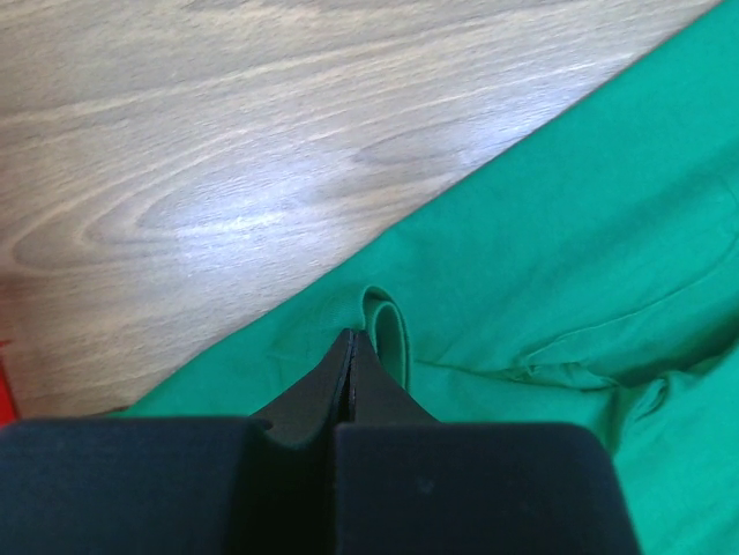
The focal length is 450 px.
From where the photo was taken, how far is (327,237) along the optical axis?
0.631 feet

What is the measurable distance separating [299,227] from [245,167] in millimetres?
33

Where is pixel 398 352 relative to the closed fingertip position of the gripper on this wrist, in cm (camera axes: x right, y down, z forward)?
(1.7, 1.0, 4.1)

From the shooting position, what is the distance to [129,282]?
0.195 m

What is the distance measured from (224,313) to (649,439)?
0.194 metres

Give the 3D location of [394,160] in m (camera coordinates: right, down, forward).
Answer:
(0.009, -0.051, 0.187)

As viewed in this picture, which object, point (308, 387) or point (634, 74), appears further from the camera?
point (634, 74)

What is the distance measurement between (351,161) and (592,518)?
173 mm

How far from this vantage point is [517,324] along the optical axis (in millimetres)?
191

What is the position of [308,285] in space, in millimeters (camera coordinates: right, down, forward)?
(-27, 1, 195)

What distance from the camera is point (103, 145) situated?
186 mm

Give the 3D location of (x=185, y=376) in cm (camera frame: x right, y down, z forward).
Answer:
(-8.0, 4.0, 19.2)

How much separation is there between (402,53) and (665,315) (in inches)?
6.19

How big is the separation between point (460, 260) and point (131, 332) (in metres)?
0.147

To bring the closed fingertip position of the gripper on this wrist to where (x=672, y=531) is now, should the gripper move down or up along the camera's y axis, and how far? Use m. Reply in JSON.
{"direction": "down", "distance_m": 0.096}

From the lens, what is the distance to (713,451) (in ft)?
0.661

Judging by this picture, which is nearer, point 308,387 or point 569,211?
point 308,387

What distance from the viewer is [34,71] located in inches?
7.11

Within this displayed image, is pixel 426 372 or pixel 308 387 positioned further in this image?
pixel 426 372

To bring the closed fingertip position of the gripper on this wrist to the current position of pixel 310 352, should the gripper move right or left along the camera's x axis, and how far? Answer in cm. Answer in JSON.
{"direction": "left", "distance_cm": 2.0}

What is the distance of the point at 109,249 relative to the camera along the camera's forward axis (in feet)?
0.631

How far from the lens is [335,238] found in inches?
7.58

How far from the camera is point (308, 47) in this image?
0.180 m

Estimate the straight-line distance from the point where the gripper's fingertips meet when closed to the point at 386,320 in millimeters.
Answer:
43

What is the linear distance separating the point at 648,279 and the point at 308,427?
0.173m
